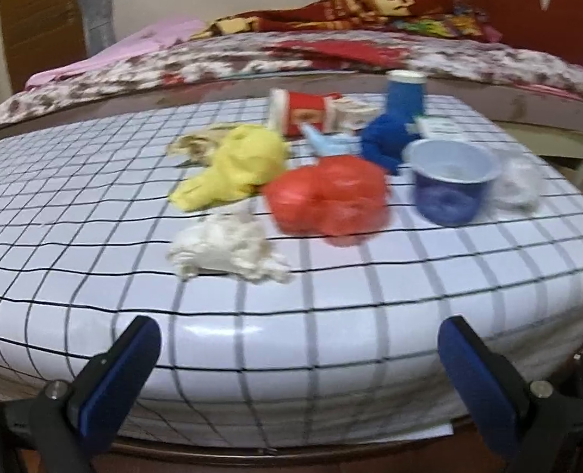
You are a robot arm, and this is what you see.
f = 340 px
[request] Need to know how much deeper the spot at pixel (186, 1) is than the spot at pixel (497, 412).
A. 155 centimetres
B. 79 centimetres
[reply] A
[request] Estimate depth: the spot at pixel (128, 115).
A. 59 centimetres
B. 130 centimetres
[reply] A
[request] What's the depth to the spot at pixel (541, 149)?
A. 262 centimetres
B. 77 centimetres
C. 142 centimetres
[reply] B
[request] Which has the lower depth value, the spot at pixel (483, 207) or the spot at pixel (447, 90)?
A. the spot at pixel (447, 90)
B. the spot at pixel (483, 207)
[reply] B
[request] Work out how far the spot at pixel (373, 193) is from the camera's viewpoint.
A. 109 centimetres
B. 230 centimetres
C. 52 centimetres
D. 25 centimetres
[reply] D
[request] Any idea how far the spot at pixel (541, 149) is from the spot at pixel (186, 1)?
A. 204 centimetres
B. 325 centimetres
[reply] A
